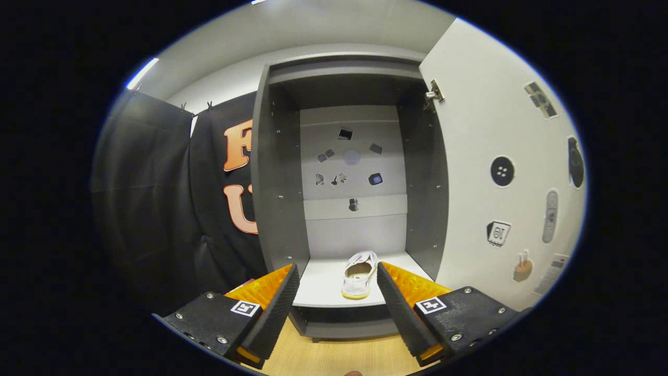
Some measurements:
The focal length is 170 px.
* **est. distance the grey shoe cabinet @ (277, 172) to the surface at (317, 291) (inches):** 12.9
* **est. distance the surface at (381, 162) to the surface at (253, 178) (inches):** 16.5
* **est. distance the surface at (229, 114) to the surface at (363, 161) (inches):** 34.2
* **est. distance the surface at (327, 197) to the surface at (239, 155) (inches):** 21.9
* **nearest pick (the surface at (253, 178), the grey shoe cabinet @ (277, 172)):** surface at (253, 178)
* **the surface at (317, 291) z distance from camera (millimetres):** 350
